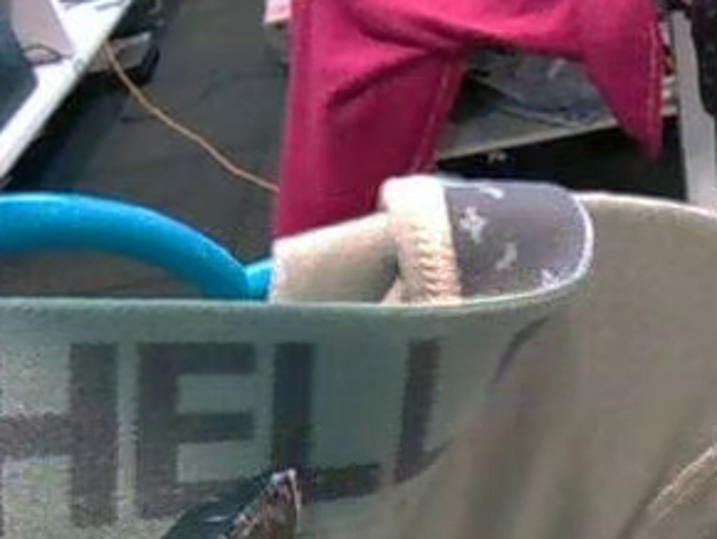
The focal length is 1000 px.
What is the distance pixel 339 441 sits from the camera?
5.00 inches

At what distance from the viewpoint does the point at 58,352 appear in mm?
110

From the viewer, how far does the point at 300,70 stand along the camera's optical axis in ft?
3.96

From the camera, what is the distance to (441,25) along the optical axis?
110.5cm

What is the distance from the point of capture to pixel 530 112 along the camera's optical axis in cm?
132.8

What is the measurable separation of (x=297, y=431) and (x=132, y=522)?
23mm

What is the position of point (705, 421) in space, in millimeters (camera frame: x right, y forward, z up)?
(73, 203, -32)

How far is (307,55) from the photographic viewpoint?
1.20m

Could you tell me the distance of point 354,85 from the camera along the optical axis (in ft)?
3.71

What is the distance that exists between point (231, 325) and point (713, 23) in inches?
38.30

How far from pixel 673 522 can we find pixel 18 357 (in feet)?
0.49

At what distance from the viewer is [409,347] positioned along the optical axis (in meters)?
0.12

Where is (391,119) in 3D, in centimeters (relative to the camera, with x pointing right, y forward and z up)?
(4.0, 114.1, 16.3)

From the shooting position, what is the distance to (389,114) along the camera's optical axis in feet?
3.74

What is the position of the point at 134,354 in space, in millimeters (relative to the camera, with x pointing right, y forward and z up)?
(-23, 112, -9)

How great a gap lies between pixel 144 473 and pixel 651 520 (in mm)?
131
